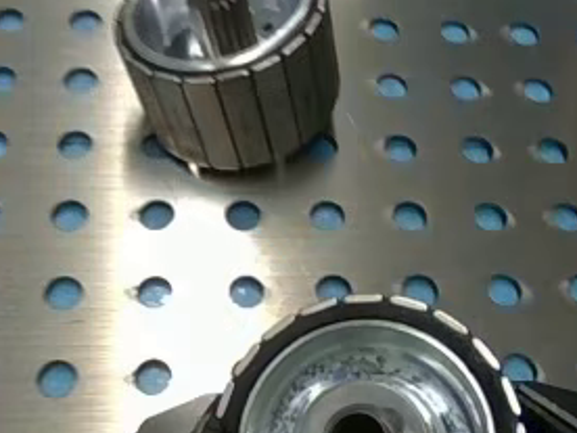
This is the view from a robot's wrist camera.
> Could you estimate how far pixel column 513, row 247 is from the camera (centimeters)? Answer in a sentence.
The range from the camera to pixel column 513, row 247 is 14.4 centimeters.
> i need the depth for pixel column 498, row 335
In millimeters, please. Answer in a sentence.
In camera coordinates, pixel column 498, row 335 has a depth of 135 millimeters.
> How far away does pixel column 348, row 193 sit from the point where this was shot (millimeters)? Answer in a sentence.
The distance from the camera to pixel column 348, row 193 is 150 millimeters.
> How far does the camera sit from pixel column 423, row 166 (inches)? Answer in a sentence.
The camera is separated from pixel column 423, row 166 by 6.1 inches.
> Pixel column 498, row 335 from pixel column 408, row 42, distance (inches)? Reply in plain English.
Straight-line distance, pixel column 498, row 335 to pixel column 408, row 42: 2.6 inches.
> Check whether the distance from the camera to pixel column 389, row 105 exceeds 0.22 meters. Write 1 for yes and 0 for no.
0
